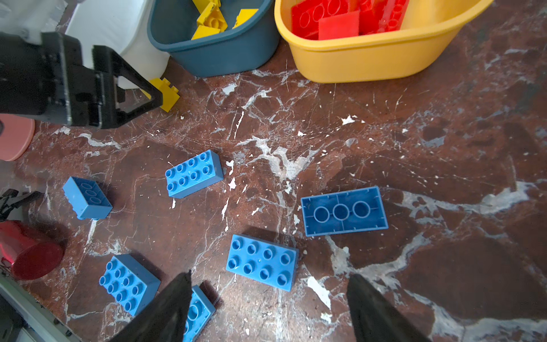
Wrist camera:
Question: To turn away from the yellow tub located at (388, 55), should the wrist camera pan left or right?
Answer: Left

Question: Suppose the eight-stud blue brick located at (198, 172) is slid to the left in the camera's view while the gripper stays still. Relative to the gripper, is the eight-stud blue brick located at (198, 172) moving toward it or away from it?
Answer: Away from it

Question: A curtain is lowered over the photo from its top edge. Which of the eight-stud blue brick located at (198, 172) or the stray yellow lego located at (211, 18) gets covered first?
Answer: The stray yellow lego

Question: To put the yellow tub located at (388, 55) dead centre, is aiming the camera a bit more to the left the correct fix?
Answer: No

